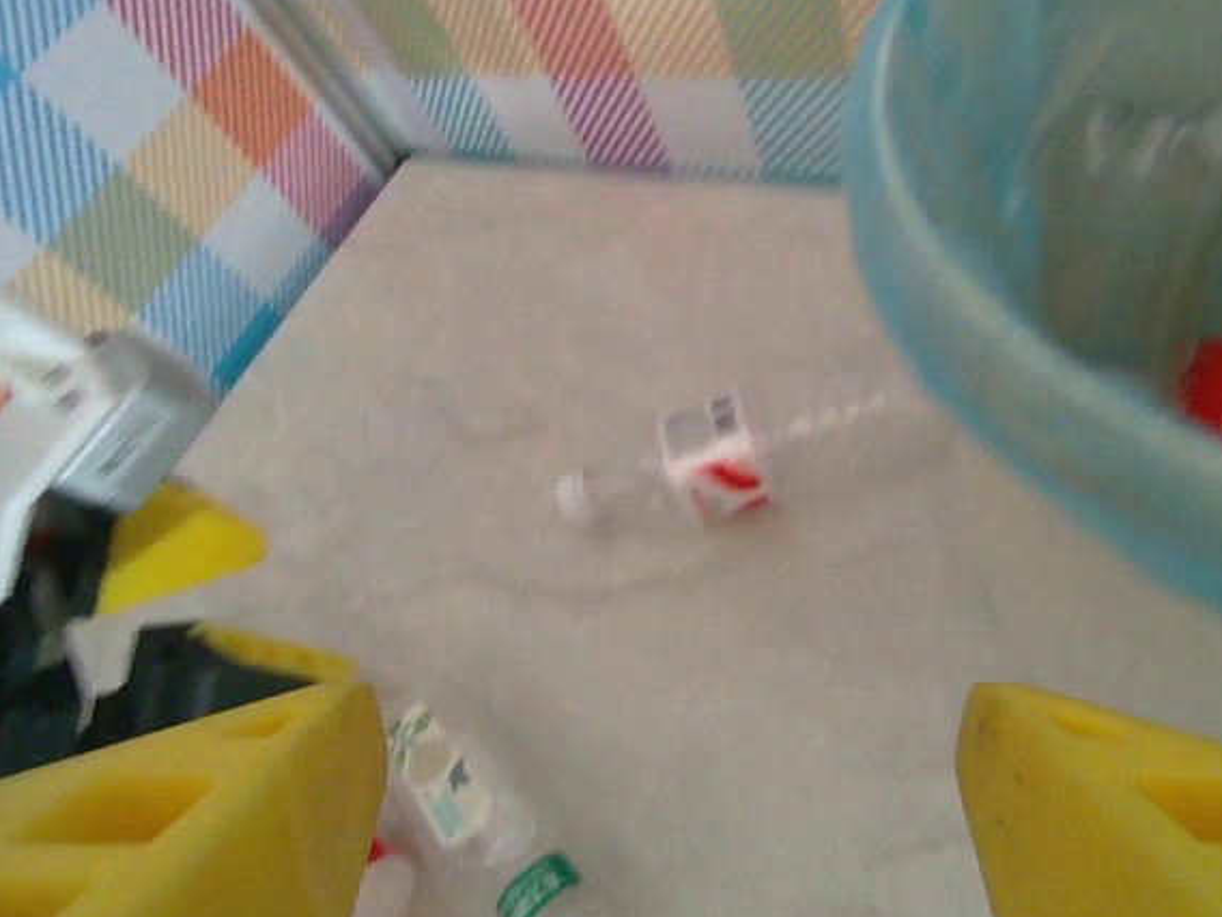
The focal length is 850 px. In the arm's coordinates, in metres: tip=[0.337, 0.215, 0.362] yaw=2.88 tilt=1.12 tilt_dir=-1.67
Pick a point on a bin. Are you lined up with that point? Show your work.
Bin: pixel (1016, 397)
Where the gripper would land if lowered straight down: below the picture
Offset right in the picture ≈ 0.052 m
Offset up in the picture ≈ 0.071 m
Picture right, in the arm's axes = (cos(yaw), sin(yaw)) = (cos(2.88), sin(2.88)) = (-0.966, 0.259)
Picture up, in the arm's axes = (-sin(yaw), cos(yaw)) = (-0.259, -0.966)
Move = offset right × picture right + offset up × picture up = 0.052 × (-0.966, 0.259) + 0.071 × (-0.259, -0.966) = (-0.069, -0.055) m
Target = tip + move = (0.337, 0.215) + (-0.069, -0.055) = (0.268, 0.160) m
Length of the move = √((-0.069)² + (-0.055)²) = 0.088 m
Lined up (within 0.02 m)? 0.088 ≥ 0.02, so no
